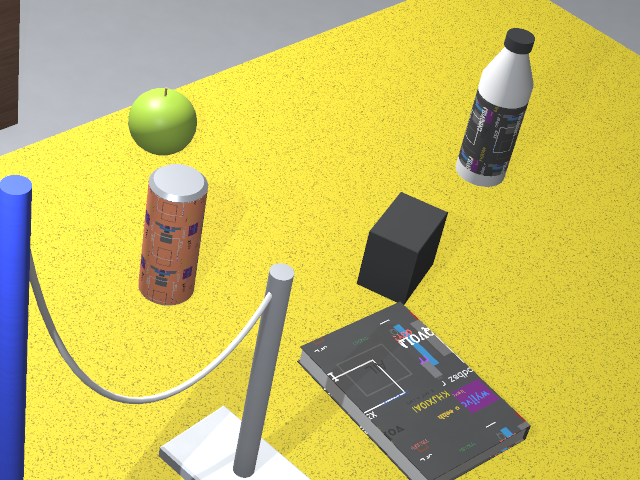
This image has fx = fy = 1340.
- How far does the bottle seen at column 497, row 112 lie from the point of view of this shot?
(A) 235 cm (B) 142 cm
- B
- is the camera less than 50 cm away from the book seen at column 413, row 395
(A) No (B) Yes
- A
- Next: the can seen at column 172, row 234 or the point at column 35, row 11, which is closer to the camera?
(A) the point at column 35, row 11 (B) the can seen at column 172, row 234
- B
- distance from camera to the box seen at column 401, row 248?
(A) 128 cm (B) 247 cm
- A
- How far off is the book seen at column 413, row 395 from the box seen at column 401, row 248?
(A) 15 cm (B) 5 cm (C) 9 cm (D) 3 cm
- A
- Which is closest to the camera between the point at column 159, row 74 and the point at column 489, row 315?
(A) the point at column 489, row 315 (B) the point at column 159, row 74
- A
